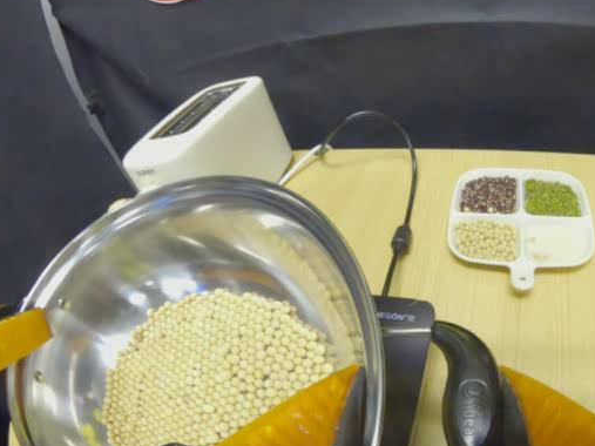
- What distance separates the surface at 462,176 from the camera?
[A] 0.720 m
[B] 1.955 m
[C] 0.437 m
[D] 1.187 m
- [C]
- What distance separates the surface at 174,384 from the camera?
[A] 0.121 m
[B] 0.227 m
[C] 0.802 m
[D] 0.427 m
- [B]
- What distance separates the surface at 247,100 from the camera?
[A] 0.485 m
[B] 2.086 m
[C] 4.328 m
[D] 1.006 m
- [A]
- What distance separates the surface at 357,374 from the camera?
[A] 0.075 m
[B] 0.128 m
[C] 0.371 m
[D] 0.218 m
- [B]
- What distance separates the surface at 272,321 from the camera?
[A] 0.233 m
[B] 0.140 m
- [A]
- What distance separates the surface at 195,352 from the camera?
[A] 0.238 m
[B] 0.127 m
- [A]
